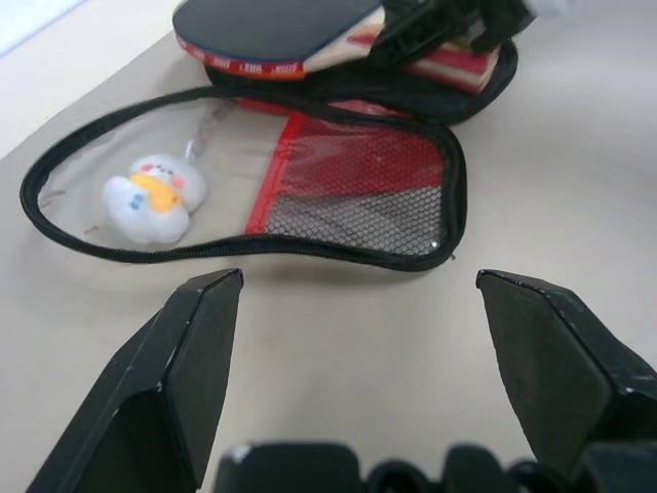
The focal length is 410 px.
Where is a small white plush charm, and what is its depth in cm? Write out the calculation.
Position in the image: (151, 204)
Edges: (121, 231), (189, 164)
Apparent span = sqrt((189 - 121)**2 + (231 - 164)**2) = 95 px
Actual span ~ 5.3 cm
Distance from the camera = focal length * actual span / apparent span = 410 * 5.3 / 95 = 22.9 cm
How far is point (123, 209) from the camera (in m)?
0.210
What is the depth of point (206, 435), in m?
0.071
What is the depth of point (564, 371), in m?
0.068
